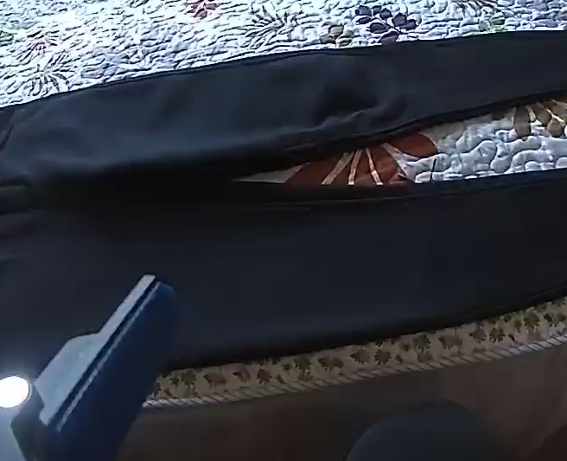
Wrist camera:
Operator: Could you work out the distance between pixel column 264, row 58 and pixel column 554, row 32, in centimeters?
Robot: 37.5
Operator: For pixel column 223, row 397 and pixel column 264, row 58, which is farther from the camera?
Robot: pixel column 264, row 58
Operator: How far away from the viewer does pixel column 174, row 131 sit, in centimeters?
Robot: 57.7
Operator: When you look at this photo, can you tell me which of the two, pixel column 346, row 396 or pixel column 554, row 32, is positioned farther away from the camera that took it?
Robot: pixel column 554, row 32
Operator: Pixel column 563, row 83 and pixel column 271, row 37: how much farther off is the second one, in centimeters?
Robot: 12.7
